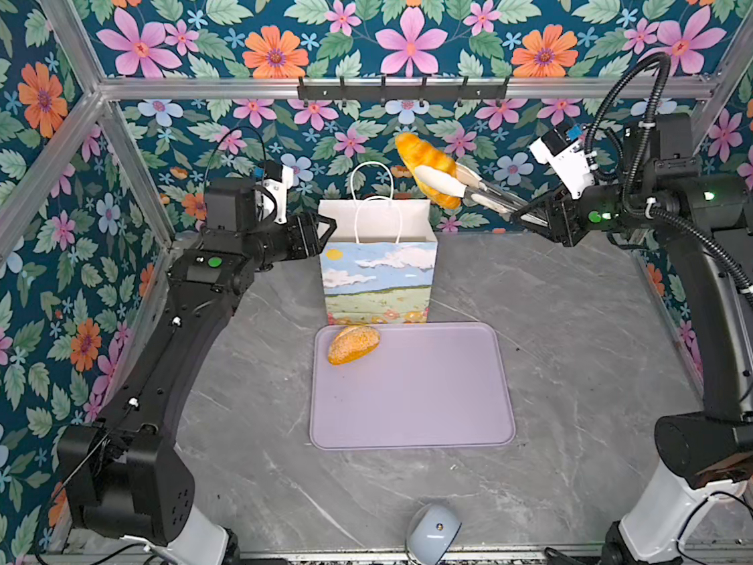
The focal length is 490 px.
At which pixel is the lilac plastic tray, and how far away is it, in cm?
(444, 384), 98.6 cm
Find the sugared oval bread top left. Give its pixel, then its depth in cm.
(349, 345), 97.9 cm
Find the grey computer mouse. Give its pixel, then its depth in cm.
(431, 530), 72.7 cm
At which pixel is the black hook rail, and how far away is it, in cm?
(383, 92), 92.7 cm
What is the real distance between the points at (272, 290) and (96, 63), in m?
0.559
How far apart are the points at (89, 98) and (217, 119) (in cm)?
23.4
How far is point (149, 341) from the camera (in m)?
0.503
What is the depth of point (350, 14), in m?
0.852
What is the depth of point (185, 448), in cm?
90.4
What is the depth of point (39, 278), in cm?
83.2
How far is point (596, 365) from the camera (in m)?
1.006
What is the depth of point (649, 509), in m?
0.610
